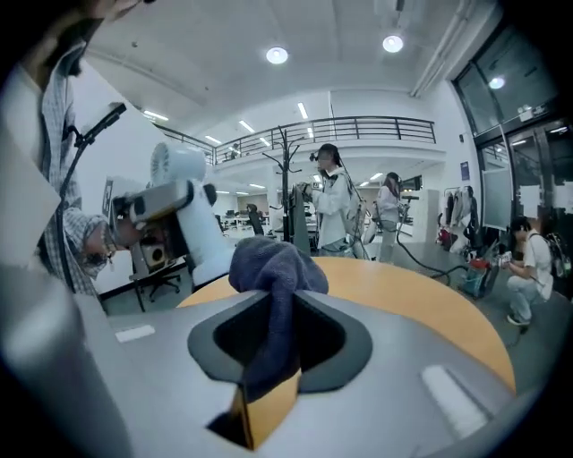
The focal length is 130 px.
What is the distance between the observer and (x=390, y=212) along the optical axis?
1.618 metres

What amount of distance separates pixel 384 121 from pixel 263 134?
3610mm

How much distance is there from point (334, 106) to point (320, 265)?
15.234ft

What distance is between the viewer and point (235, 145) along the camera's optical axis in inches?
166.68

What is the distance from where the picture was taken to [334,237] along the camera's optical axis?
3.524ft

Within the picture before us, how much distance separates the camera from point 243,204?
20.904ft

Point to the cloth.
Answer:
(273,269)

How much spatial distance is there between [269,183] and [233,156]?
1.996 meters

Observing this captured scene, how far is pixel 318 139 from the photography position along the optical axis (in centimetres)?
340.2

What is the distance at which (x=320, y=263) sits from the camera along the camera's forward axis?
68.1cm

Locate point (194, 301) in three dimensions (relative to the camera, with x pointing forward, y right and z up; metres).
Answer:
(0.372, -0.308, -0.259)

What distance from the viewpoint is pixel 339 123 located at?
3057 millimetres

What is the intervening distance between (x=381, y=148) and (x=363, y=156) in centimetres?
52.9

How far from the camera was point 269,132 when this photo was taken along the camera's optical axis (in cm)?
381.2

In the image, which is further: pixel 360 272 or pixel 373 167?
pixel 373 167

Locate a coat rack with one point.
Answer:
(284, 172)

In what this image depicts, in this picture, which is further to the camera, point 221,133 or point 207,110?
point 221,133

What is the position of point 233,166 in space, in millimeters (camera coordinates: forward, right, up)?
(4089, -1723, 1936)

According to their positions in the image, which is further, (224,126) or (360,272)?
(224,126)
